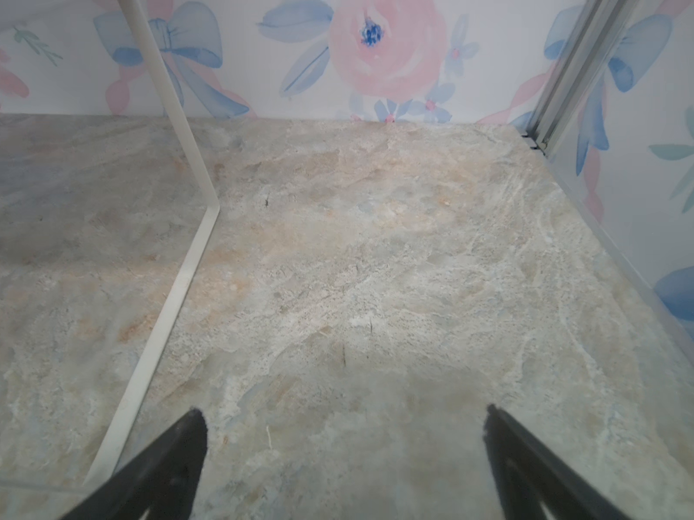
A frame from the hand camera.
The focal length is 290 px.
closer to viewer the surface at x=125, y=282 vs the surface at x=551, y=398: surface at x=551, y=398
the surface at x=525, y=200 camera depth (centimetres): 30.0
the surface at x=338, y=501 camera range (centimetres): 14.8
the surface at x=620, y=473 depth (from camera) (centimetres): 16.0
